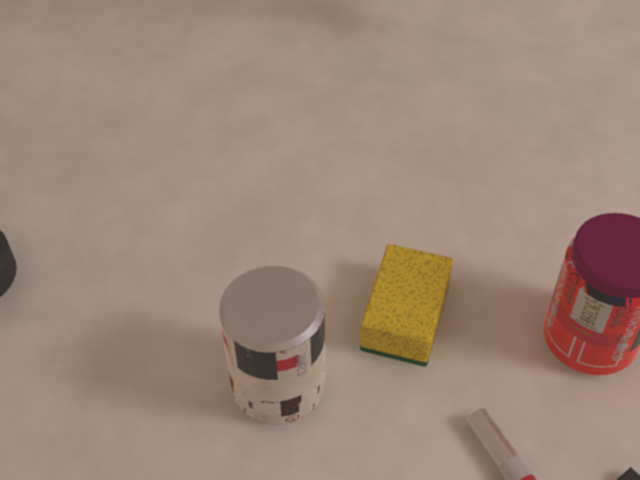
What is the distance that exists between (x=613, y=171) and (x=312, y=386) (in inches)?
14.98

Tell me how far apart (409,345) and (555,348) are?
11.7cm

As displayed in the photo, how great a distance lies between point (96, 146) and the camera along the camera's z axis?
0.910m

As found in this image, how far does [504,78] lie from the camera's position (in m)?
0.967

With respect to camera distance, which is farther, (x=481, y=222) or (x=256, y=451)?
(x=481, y=222)

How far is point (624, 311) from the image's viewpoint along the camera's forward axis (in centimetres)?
66.9

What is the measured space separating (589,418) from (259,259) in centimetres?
30.3

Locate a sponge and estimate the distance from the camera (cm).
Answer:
(405, 305), 73.9 cm

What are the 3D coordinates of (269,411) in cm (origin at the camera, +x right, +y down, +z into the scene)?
(-3.8, 12.8, 69.8)

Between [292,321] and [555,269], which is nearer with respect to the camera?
[292,321]

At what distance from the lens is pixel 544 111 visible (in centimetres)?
93.5

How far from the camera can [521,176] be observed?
880mm

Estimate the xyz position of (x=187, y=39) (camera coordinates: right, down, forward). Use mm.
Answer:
(-143, -216, 1012)

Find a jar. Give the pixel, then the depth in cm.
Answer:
(598, 297), 66.8 cm

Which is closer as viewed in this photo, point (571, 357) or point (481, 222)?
point (571, 357)

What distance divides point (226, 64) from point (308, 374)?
428 millimetres

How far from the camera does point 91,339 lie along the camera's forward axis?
0.768m

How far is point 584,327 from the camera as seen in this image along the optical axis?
0.697 m

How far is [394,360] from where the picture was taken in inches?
29.65
